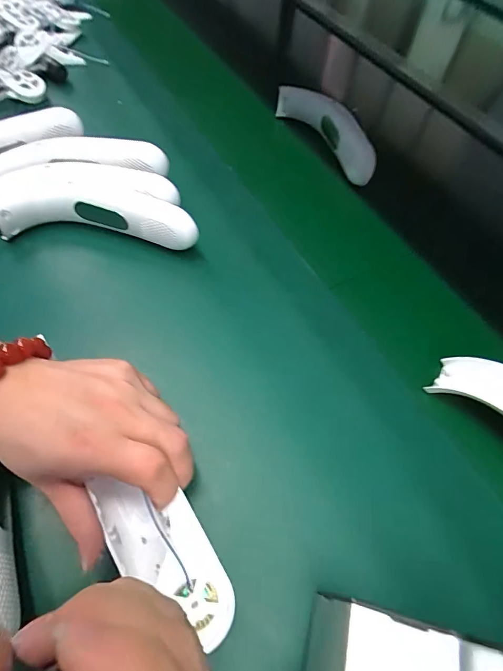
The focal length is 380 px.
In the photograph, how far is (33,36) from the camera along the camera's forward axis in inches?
21.53

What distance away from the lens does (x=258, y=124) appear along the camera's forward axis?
0.609 meters

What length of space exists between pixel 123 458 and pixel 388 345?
27.8 cm

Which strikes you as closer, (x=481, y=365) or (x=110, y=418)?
(x=110, y=418)

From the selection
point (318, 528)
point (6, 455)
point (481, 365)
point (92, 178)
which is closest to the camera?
point (6, 455)

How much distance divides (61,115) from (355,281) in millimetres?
379

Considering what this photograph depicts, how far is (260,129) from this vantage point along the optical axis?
0.623m

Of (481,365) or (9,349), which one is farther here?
(481,365)

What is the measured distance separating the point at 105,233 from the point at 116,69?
367mm

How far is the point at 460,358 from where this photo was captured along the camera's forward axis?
0.350 metres

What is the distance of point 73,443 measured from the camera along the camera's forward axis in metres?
0.213

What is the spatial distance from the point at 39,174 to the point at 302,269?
11.28 inches

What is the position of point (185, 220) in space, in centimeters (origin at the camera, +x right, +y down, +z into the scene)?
(-6.4, -11.3, 37.0)

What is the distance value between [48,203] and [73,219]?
1.05 inches

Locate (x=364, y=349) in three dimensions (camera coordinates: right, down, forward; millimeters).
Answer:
(114, 15, 380)

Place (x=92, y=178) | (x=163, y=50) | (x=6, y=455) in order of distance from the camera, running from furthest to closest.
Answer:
(x=163, y=50) → (x=92, y=178) → (x=6, y=455)

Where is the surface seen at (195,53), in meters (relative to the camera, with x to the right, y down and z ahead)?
(-0.099, -0.500, 0.672)

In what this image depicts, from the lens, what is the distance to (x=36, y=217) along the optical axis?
1.280 feet

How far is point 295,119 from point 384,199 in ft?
1.232

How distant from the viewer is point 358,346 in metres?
0.380

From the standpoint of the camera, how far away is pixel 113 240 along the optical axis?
0.401m

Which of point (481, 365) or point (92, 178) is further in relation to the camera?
point (92, 178)

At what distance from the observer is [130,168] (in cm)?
39.3
